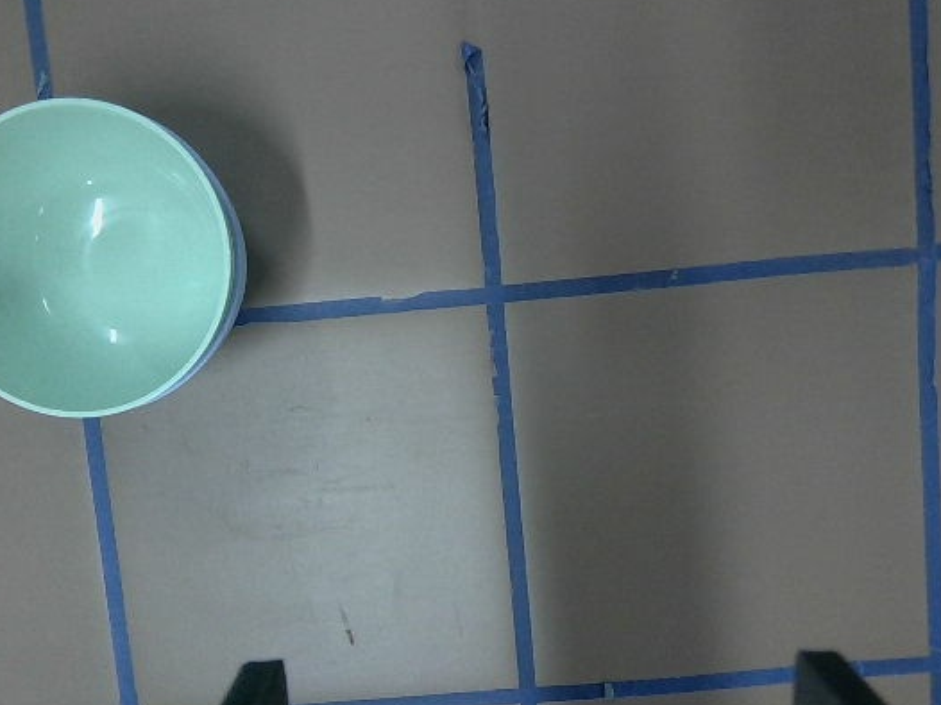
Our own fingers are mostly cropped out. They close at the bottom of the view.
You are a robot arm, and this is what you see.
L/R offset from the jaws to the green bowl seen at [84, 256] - left: 23 cm
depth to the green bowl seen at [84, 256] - 46 cm
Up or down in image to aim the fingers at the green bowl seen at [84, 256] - up
